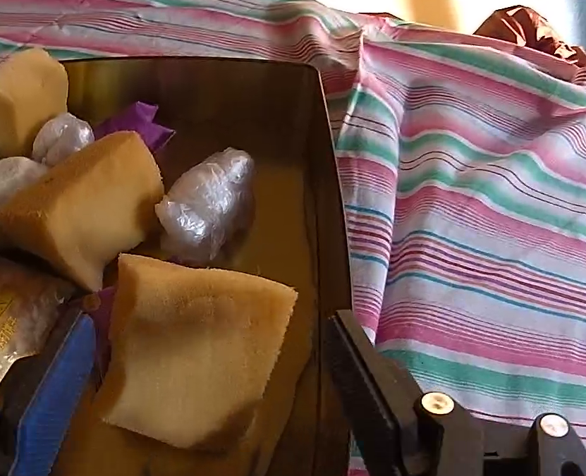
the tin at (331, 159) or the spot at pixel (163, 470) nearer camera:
the spot at pixel (163, 470)
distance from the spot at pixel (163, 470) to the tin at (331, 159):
17.0 cm
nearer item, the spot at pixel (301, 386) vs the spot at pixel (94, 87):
the spot at pixel (301, 386)
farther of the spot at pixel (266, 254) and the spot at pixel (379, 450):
the spot at pixel (266, 254)
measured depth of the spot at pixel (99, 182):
18.6 cm
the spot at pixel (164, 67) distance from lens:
26.9 cm
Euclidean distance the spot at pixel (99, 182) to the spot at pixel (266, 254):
9.9 cm
